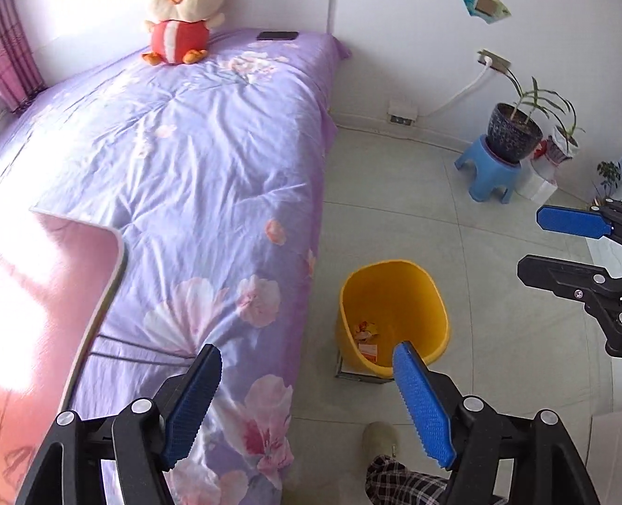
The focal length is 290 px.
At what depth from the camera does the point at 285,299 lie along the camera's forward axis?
435 millimetres

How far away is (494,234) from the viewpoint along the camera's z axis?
3.619 feet

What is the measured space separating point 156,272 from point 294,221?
25.5 cm

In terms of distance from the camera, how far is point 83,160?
60.9 cm

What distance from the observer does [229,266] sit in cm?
42.5

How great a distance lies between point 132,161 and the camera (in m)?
0.586

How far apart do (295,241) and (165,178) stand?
0.319 m

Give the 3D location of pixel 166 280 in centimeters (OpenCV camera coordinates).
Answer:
(-23.1, 4.2, 41.6)

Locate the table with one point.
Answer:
[29, 293]

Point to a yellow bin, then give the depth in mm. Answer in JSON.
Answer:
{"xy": [426, 302], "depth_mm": 583}

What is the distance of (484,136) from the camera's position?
1.098m

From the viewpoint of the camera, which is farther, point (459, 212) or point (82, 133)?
point (459, 212)

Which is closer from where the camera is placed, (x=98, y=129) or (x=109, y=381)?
(x=109, y=381)

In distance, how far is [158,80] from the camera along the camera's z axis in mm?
808

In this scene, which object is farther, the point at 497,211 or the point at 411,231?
the point at 497,211

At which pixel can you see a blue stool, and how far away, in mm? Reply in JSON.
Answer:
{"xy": [491, 171], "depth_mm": 1064}

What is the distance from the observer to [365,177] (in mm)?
1209

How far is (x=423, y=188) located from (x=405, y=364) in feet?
4.081

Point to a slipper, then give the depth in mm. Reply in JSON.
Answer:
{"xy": [379, 438], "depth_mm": 671}

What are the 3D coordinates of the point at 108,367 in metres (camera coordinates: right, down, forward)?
(-0.322, 0.176, 0.343)

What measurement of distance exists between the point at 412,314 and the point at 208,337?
0.471 metres
